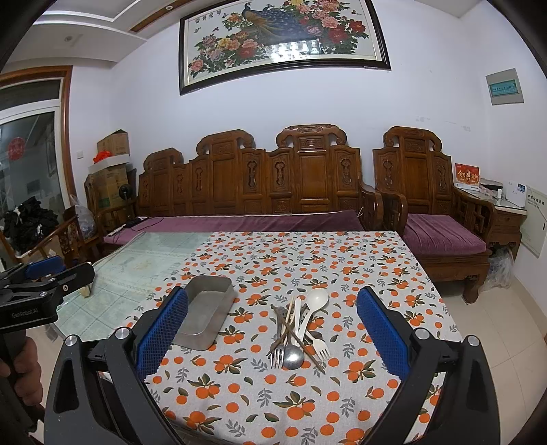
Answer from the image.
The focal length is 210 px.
What is the depth value of the spot at pixel (300, 304)?
=> 0.46 metres
Relative to the camera, is the spot at pixel (318, 284) nearer than the spot at pixel (360, 172)?
=> Yes
what depth is the spot at pixel (422, 191) at
=> 1.27 metres
the depth at the spot at pixel (248, 186)?
=> 1.60 metres
